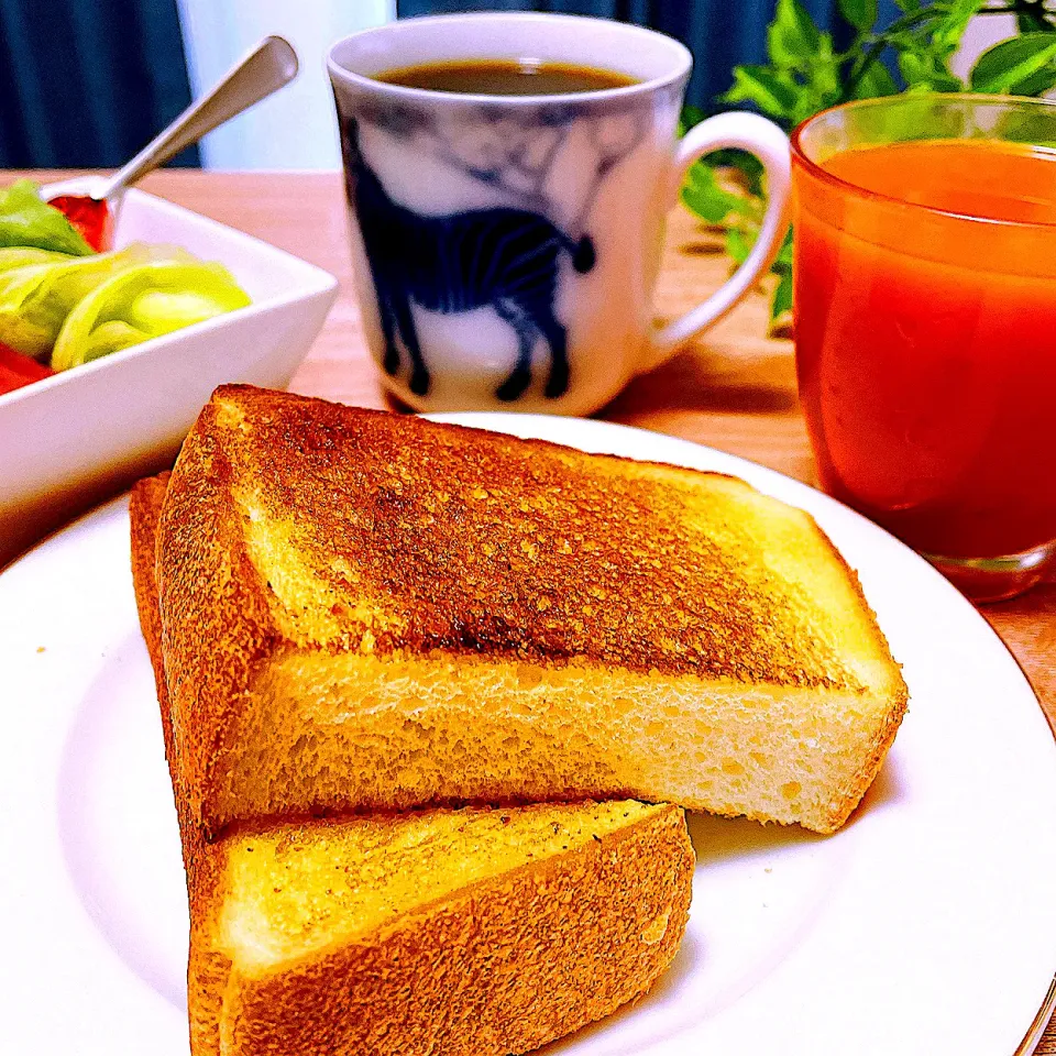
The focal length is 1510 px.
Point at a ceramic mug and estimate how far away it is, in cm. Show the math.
Pixel: (526, 209)
Endpoints: (354, 242), (787, 163)
Size in the image = √((787 - 354)² + (242 - 163)²) = 440 px
Physical size ≈ 9.9 cm
Distance = focal length · physical size / size in the image = 1510 · 9.9 / 440 = 34.0 cm
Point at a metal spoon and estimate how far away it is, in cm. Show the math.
Pixel: (210, 111)
Endpoints: (91, 199), (292, 47)
Size in the image = √((292 - 91)² + (199 - 47)²) = 252 px
Physical size ≈ 6.5 cm
Distance = focal length · physical size / size in the image = 1510 · 6.5 / 252 = 38.9 cm
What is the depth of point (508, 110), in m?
0.316
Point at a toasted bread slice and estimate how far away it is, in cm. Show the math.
Pixel: (499, 628)
Endpoints: (158, 573), (901, 683)
Size in the image = √((901 - 158)² + (683 - 573)²) = 751 px
Physical size ≈ 13.3 cm
Distance = focal length · physical size / size in the image = 1510 · 13.3 / 751 = 26.7 cm
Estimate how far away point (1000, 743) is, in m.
0.274
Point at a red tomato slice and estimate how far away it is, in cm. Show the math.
Pixel: (87, 218)
Endpoints: (59, 195), (109, 240)
Size in the image = √((109 - 59)² + (240 - 195)²) = 67 px
Physical size ≈ 1.7 cm
Distance = focal length · physical size / size in the image = 1510 · 1.7 / 67 = 38.3 cm
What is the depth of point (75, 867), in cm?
25.6
